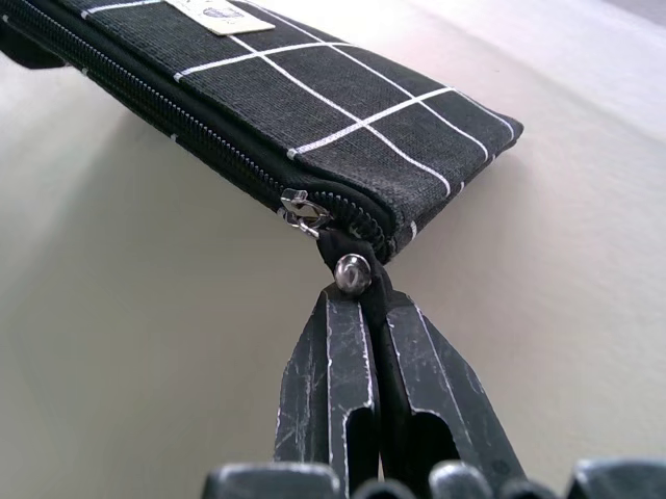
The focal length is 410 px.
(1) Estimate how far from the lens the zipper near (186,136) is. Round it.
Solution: 11 cm.
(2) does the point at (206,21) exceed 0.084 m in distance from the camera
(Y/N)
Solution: Y.
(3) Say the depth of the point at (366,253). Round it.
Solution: 9 cm.
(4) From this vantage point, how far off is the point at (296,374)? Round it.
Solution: 7 cm.
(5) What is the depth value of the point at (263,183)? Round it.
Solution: 10 cm.
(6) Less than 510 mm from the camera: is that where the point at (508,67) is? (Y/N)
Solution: Y.
